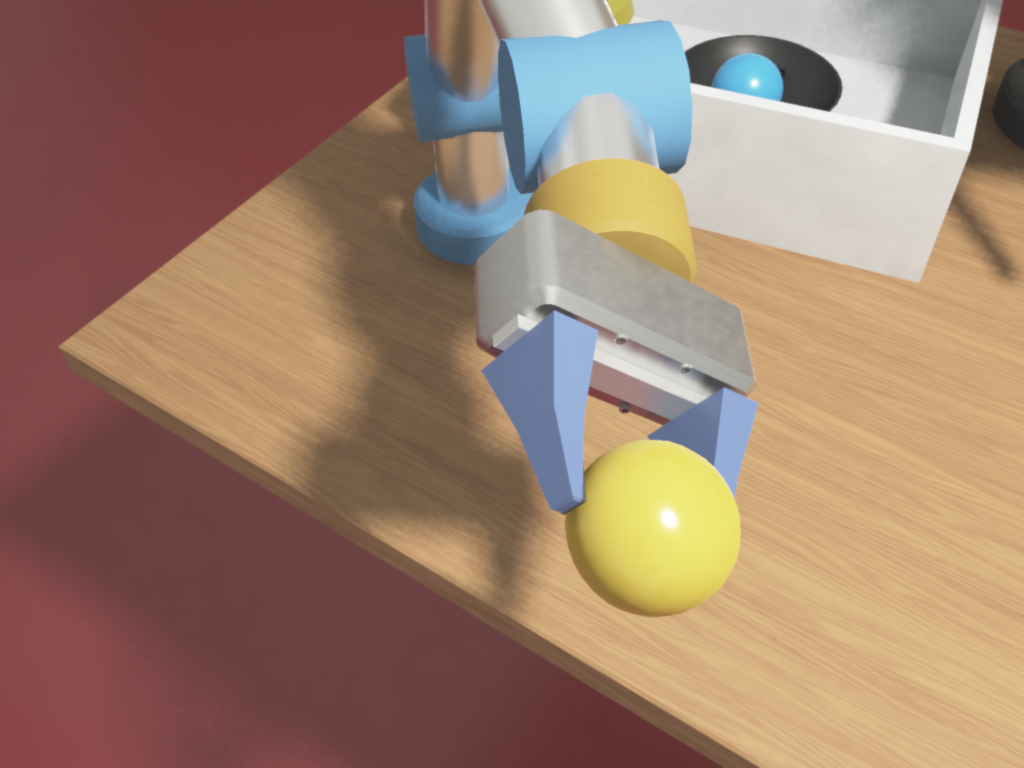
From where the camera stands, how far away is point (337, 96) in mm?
2527

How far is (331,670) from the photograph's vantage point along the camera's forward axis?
1523mm

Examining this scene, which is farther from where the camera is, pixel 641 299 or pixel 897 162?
pixel 897 162

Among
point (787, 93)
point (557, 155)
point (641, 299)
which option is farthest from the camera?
point (787, 93)

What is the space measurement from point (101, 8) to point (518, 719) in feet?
7.803

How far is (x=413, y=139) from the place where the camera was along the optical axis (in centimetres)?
89.6

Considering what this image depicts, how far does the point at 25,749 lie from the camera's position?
1454 mm

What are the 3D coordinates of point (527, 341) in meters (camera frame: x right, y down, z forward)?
(0.006, -0.015, 0.360)

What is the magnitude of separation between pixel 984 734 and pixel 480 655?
106.5cm

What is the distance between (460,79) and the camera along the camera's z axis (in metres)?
0.658

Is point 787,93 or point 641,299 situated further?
point 787,93

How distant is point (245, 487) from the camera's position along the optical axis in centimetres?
174.8

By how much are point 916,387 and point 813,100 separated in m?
0.326

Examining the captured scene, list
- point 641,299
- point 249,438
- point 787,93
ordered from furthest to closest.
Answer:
point 787,93
point 249,438
point 641,299

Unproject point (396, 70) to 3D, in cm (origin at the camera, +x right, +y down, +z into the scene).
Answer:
(-29.8, -80.9, 259.8)

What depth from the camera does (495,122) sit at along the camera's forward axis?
703 millimetres

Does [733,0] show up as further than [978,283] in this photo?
Yes

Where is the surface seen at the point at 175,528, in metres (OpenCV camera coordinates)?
(-0.567, 0.243, 1.696)

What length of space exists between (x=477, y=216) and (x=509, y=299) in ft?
1.363

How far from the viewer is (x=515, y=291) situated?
1.201 ft

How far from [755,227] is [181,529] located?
1.232 m

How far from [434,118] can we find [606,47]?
256 mm

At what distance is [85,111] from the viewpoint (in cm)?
250.9
